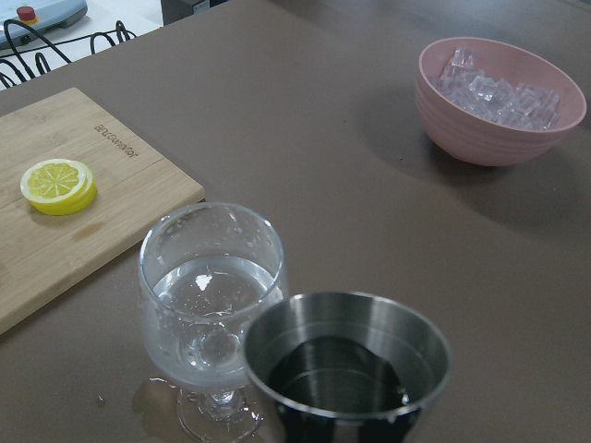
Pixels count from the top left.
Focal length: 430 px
Between the point at (287, 341) and the point at (218, 80), the lens is nearest to the point at (287, 341).
Looking through the camera, the point at (367, 81) is about 648 millimetres away.
The depth at the point at (168, 224) is 199 millimetres.
